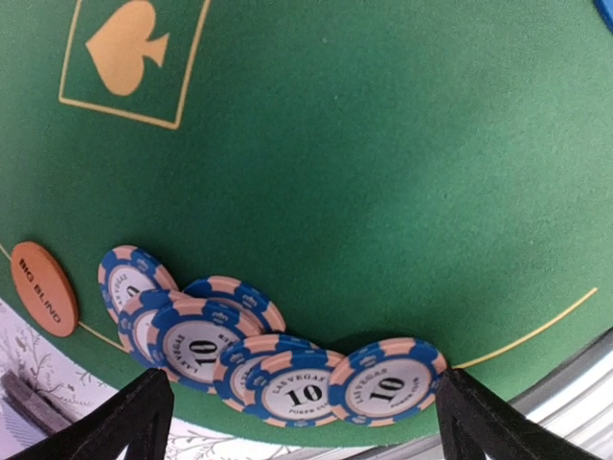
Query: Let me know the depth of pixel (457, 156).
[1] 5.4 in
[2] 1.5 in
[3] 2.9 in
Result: [3] 2.9 in
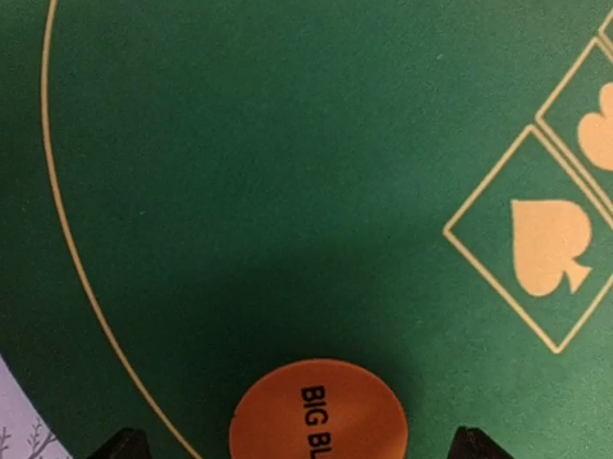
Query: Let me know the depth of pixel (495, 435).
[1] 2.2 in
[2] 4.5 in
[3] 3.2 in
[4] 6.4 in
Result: [2] 4.5 in
